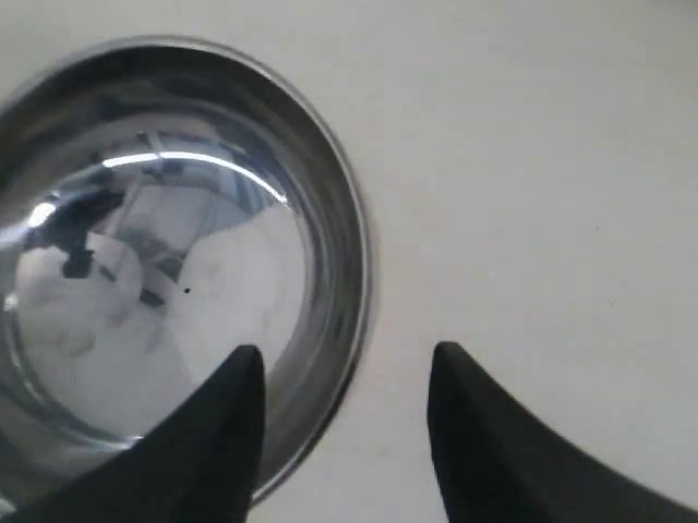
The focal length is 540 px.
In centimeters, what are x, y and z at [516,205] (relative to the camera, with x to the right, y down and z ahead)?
(5.8, -1.2, 18.6)

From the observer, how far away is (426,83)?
0.201 meters

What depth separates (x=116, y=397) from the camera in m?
0.192

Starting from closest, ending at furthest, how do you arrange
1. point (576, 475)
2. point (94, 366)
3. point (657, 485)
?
point (576, 475), point (657, 485), point (94, 366)

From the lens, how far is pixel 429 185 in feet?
0.638

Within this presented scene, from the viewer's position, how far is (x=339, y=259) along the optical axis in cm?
19.0

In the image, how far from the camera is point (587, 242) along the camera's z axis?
0.179m

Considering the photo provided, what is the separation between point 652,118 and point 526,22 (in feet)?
0.181

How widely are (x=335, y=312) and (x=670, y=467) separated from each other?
11.3 cm

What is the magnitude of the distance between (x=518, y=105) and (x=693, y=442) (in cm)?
12.1

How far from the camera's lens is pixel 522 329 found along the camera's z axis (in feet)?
0.589

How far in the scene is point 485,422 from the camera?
0.084 m

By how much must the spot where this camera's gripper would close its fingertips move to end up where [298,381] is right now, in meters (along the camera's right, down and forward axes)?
(-0.016, 0.017, 0.064)

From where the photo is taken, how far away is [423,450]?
18.1cm

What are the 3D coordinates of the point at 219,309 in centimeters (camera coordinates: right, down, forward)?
(-4.7, 2.6, 19.9)

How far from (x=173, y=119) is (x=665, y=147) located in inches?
6.54

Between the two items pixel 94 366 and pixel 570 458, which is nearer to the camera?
pixel 570 458

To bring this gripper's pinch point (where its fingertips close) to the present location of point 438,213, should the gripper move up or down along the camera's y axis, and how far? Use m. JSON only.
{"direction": "up", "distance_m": 0.041}

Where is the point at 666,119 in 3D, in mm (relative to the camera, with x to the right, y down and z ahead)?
(106, -40, 180)

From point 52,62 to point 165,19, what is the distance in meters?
0.057

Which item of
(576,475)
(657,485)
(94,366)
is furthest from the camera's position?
(94,366)

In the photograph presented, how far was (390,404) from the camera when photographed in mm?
185

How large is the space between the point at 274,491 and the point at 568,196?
14.4cm

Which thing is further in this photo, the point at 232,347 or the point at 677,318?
the point at 232,347

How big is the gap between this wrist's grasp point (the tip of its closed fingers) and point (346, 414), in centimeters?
7.4

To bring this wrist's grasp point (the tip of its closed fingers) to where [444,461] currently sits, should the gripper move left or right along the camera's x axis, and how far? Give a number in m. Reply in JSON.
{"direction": "right", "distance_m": 0.019}
